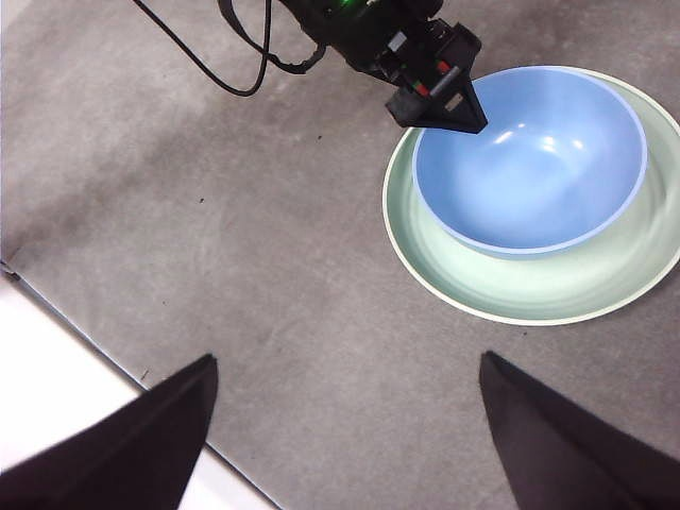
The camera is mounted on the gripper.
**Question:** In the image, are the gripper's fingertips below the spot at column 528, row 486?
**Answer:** no

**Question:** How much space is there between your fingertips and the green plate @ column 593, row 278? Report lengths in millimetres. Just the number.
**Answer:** 241

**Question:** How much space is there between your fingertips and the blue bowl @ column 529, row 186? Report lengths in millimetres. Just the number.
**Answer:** 270

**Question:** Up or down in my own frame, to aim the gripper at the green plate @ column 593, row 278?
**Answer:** down

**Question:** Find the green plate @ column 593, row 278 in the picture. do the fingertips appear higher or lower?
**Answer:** lower

